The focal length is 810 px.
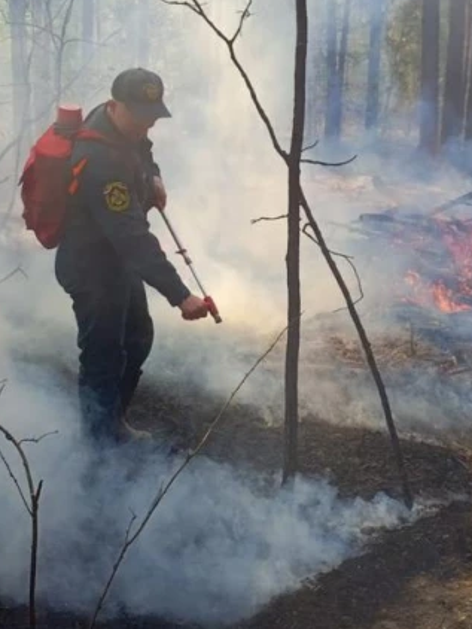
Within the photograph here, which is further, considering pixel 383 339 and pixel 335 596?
pixel 383 339

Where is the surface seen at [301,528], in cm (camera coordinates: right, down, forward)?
(34, 108, 424)

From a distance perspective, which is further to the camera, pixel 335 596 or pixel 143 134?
pixel 143 134

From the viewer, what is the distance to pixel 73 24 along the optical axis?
2853cm

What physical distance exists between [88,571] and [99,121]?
241 centimetres

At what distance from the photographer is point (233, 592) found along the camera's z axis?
3.80 m

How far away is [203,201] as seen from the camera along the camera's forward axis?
13.3 meters

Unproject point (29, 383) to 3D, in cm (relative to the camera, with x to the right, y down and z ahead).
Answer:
(-148, 48, 602)

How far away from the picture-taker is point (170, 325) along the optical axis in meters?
7.82

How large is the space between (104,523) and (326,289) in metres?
5.43

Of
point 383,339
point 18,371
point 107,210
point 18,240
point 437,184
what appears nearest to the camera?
point 107,210

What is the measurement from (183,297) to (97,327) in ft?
2.36

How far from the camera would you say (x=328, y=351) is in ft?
24.4

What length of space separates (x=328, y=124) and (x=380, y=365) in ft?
52.7

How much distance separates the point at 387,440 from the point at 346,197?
9739mm

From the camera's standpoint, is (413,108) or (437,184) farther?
(413,108)

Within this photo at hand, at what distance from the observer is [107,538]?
4.17 meters

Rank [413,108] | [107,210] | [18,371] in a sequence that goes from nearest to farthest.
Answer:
[107,210], [18,371], [413,108]

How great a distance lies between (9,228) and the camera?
39.0ft

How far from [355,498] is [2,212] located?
452 inches

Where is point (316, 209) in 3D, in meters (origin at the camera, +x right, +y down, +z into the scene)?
(1.31, -1.71, 13.07)

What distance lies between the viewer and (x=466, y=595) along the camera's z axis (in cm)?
370

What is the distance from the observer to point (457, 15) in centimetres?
1769
